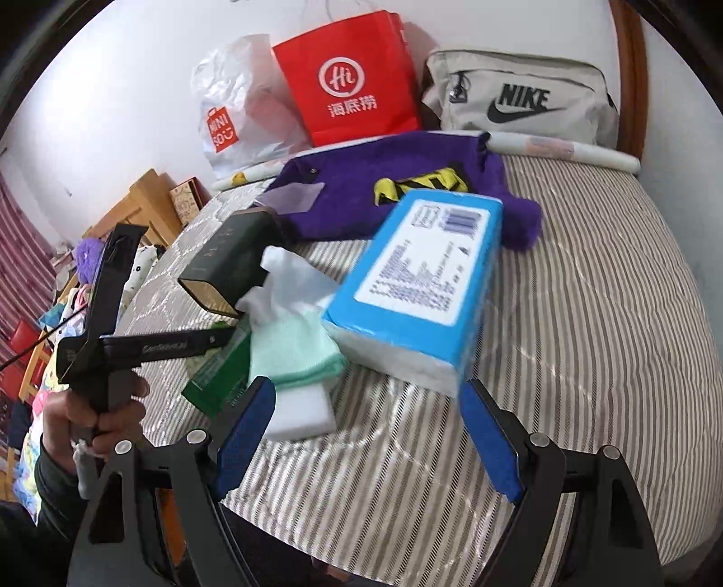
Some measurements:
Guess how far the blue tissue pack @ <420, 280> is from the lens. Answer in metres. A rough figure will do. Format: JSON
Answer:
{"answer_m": 0.17}
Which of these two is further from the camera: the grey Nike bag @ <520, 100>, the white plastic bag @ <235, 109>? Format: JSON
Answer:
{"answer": "white plastic bag"}
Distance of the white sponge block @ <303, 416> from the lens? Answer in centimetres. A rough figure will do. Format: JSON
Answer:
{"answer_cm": 17}
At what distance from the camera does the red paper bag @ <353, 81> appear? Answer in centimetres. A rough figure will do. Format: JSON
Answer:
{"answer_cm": 38}
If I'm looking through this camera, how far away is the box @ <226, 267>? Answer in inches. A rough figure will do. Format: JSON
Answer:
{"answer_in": 10}
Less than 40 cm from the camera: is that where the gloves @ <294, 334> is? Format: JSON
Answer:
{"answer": true}
